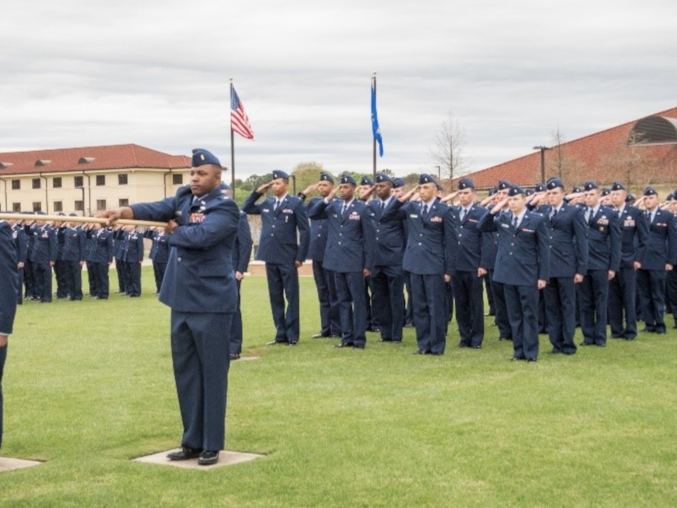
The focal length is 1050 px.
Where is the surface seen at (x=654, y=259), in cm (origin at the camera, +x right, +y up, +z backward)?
(462, -9, -1559)

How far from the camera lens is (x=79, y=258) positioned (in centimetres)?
2433

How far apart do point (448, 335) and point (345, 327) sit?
6.90 ft

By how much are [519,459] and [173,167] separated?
68.2 meters

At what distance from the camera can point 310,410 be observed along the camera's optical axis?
29.0ft

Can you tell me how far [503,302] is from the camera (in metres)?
14.9

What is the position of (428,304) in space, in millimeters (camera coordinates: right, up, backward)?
(1080, -611, -12707)

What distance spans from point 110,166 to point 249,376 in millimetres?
64654

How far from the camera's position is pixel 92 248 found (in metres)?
24.5

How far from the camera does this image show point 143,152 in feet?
252

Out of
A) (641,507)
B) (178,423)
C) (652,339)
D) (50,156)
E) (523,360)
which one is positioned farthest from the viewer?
(50,156)

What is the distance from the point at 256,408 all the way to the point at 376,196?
18.6 feet

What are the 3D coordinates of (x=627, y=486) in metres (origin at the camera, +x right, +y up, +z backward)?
(1.71, -1.38, -6.28)

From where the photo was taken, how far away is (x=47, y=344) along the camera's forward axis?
14171mm

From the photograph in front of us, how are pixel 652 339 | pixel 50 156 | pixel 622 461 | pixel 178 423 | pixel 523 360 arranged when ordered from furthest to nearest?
pixel 50 156 > pixel 652 339 > pixel 523 360 > pixel 178 423 > pixel 622 461

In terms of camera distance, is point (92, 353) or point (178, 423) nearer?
point (178, 423)

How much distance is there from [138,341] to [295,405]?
227 inches

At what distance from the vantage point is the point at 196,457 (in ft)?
23.4

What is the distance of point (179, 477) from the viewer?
6554 mm

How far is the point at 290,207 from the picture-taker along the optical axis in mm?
14209

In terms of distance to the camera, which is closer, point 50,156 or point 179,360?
point 179,360

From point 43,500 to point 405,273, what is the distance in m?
8.92

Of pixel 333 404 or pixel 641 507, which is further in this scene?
pixel 333 404
